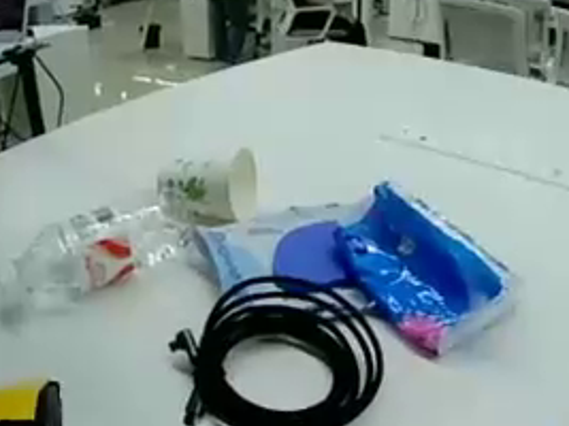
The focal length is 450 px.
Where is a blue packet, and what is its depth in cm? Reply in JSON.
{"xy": [437, 286], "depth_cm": 31.9}
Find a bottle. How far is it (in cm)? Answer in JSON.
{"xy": [90, 250], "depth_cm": 32.0}
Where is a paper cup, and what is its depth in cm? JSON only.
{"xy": [201, 190], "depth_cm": 40.3}
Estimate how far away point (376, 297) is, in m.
0.326
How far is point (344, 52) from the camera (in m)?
1.201
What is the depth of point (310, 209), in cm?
42.7
